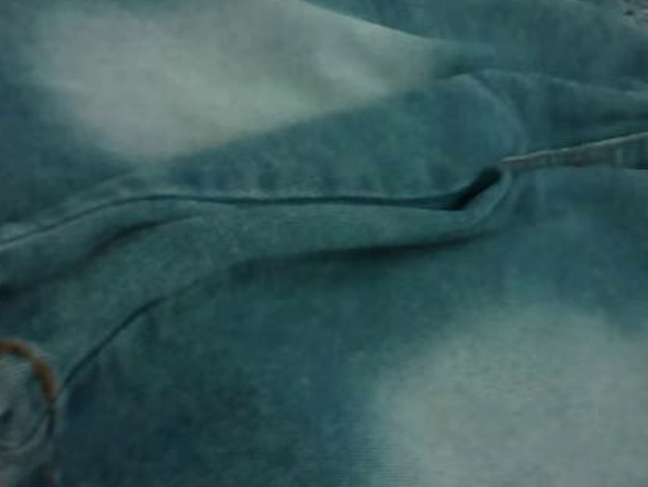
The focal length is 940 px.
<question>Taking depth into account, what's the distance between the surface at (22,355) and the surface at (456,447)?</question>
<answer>Around 0.135 m.</answer>
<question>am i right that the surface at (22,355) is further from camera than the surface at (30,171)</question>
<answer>Nope.</answer>
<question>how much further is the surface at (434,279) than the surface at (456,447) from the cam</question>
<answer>Around 0.046 m.</answer>
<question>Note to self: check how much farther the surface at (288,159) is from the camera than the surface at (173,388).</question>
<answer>Around 0.052 m.</answer>
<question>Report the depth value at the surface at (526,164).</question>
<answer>Around 0.395 m.</answer>
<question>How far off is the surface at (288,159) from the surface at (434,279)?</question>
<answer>Around 0.071 m.</answer>
